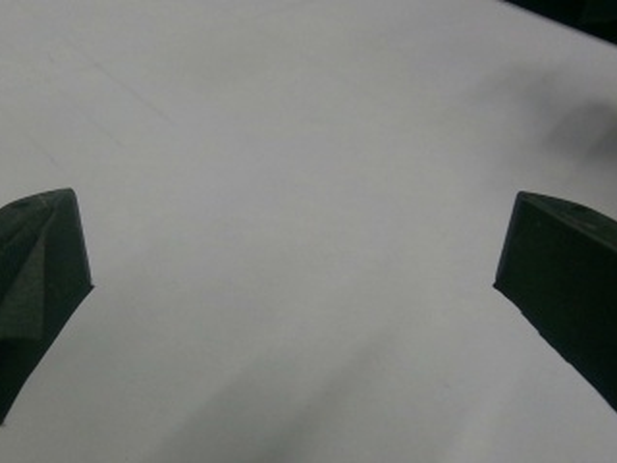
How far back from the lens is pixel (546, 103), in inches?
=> 12.6 in.
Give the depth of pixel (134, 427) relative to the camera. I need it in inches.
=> 4.7 in.
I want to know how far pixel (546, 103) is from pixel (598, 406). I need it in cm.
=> 23.3 cm.
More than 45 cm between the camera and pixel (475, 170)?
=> Nope.
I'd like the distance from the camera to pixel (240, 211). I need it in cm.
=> 18.6 cm.
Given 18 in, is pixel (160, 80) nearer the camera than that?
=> Yep.
